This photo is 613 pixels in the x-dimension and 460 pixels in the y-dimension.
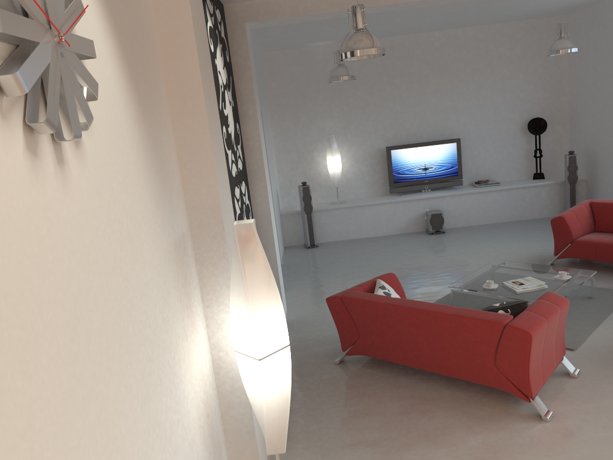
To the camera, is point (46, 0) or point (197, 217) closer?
point (46, 0)

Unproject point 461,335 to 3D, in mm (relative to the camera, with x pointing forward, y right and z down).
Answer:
(3938, 1152, 779)

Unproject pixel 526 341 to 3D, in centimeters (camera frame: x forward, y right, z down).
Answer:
(360, 149, 75)

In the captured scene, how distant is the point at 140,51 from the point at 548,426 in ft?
11.5

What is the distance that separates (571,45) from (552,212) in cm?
345

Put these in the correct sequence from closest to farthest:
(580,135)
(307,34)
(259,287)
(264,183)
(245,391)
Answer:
(259,287), (245,391), (264,183), (307,34), (580,135)

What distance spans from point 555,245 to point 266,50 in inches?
227

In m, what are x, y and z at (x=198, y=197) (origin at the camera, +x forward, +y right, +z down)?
(3.05, -0.62, -0.18)

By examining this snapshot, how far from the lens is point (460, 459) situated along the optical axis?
3.46 metres

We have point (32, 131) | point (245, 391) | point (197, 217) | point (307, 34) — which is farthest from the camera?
point (307, 34)

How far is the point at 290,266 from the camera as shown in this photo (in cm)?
843

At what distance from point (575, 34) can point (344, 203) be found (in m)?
4.97

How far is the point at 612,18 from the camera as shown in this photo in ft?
26.6

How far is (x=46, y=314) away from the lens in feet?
4.75

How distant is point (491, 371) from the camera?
3.91 m

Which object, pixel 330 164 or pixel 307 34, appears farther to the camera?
pixel 330 164

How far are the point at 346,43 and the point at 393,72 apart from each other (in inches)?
223

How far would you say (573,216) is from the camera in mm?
6808

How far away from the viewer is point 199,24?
3032 mm

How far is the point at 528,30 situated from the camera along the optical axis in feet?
31.2

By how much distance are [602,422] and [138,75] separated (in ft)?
12.1

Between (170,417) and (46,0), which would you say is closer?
(46,0)

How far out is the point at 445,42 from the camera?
9.59m
